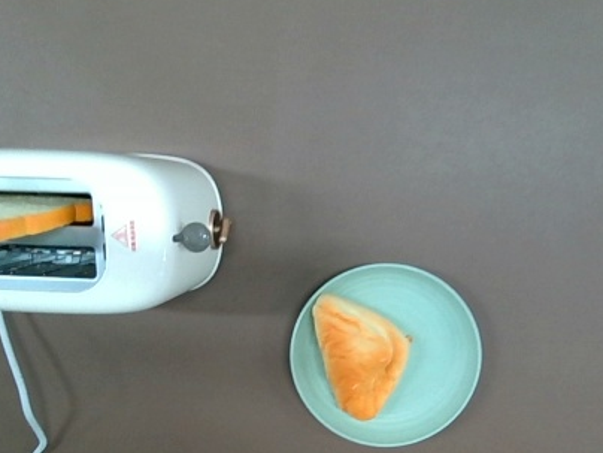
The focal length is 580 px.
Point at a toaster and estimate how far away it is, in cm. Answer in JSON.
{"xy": [147, 248], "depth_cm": 45.1}
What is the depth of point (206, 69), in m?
0.572
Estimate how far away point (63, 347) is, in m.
0.639
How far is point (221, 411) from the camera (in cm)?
64.5
